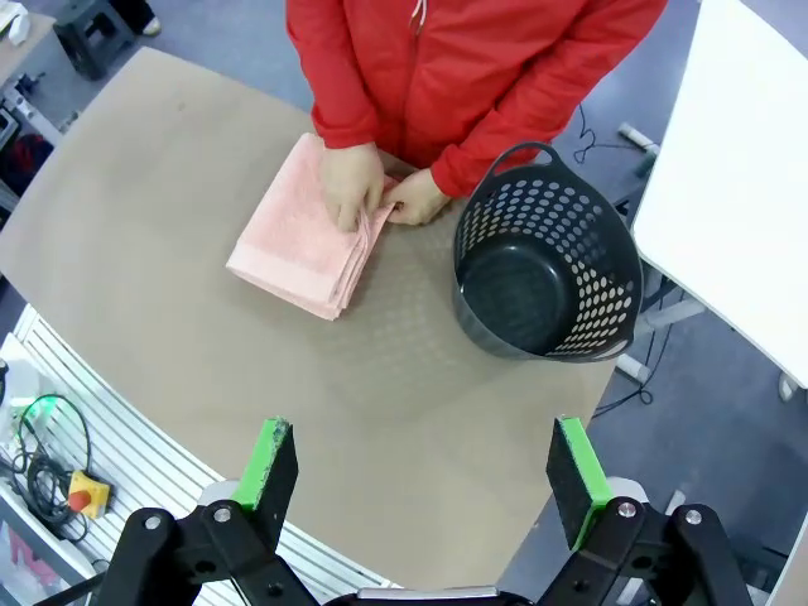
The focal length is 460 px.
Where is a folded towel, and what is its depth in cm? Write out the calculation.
Position in the image: (303, 234)
Endpoints: (262, 199), (370, 252)
Span in pixels = sqrt((370 - 262)**2 + (252 - 199)**2) = 120 px
Physical span ~ 18.6 cm
Depth = focal length * physical span / span in pixels = 460 * 18.6 / 120 = 71.3 cm
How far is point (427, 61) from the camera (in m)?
0.535
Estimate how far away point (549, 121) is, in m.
0.555
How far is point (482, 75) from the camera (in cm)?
52.1
